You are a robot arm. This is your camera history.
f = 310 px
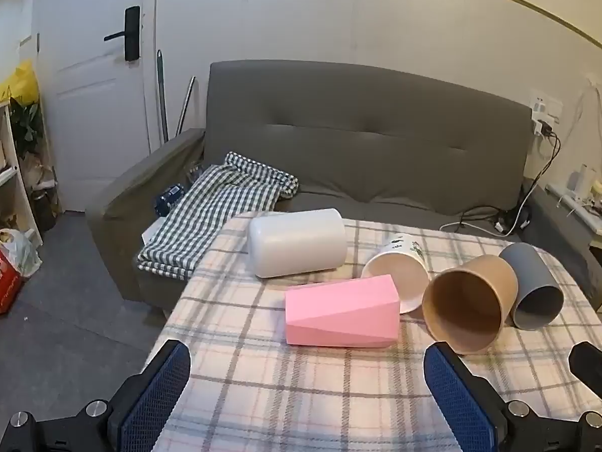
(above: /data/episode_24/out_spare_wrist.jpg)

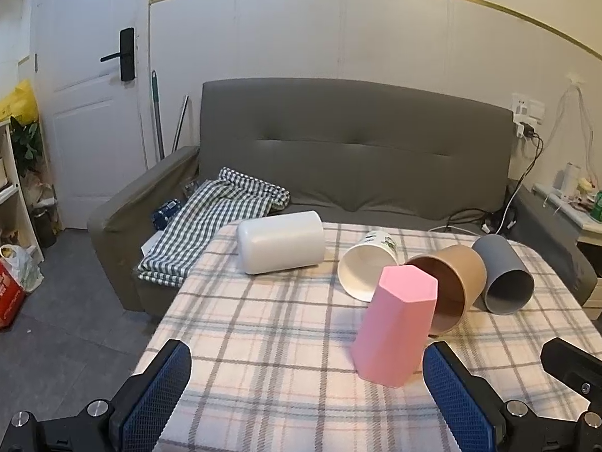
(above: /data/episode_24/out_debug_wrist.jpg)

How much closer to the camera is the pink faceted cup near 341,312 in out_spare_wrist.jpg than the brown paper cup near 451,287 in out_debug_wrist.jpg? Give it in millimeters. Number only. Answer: 109
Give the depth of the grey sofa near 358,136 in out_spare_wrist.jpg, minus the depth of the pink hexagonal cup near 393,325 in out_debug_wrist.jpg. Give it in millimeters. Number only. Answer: 711
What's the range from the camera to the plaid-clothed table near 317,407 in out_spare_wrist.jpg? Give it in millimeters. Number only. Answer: 227
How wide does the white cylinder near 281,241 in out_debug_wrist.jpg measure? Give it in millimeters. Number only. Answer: 69
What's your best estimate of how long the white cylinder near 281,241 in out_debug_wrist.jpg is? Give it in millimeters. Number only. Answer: 108
